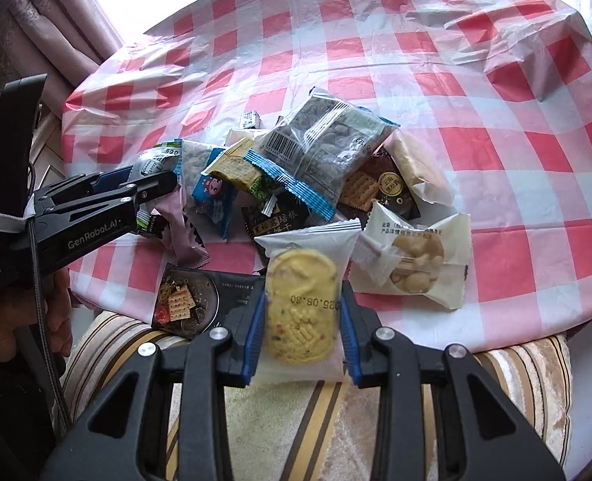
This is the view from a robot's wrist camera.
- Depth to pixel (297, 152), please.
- 0.161 m
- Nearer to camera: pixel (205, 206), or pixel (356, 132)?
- pixel (356, 132)
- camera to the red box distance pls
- not visible
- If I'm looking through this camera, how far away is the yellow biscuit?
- 0.107 m
